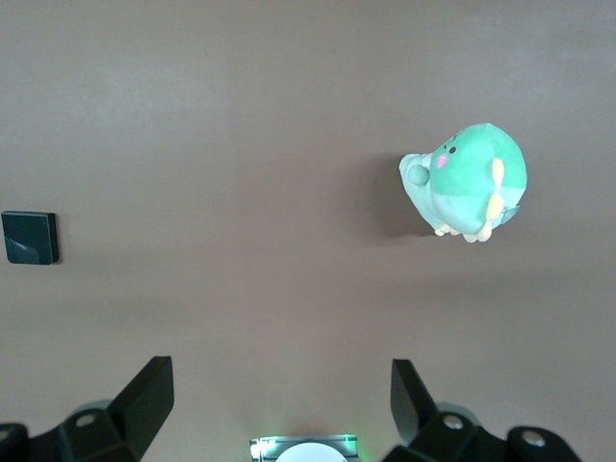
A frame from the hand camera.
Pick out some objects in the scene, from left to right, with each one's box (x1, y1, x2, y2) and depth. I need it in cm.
- dark green square box: [1, 211, 59, 265]; 58.3 cm
- teal dinosaur plush toy: [399, 123, 526, 243]; 40.4 cm

